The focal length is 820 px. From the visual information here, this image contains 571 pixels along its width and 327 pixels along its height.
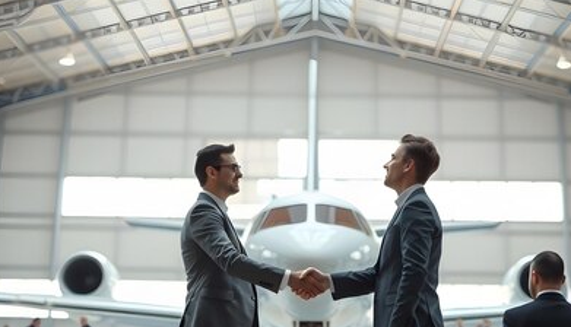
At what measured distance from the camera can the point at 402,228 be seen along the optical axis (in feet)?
15.0

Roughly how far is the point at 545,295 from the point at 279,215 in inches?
362

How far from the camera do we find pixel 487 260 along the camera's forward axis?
32.6 meters

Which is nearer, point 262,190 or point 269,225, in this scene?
point 269,225

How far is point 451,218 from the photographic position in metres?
32.8

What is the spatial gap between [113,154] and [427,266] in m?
30.6

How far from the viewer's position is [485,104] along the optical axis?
33958mm

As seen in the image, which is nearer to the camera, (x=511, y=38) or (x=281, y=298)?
(x=281, y=298)

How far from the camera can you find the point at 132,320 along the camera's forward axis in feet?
54.7

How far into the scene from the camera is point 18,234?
110ft

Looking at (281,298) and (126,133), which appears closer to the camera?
(281,298)

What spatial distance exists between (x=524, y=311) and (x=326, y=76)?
30505 millimetres

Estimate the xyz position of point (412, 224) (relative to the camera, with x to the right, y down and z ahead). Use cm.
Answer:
(70, 33, 452)

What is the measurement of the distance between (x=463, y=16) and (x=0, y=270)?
20.7 m

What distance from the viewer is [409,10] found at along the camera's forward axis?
30701mm

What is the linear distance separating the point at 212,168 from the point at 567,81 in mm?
30508

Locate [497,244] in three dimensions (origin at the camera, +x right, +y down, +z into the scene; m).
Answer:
(8.50, 3.25, 32.71)

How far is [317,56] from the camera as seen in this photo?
113 feet

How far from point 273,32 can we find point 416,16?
252 inches

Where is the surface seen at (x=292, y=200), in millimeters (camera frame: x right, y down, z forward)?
(124, 619, 13669)

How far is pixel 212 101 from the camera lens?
3441cm
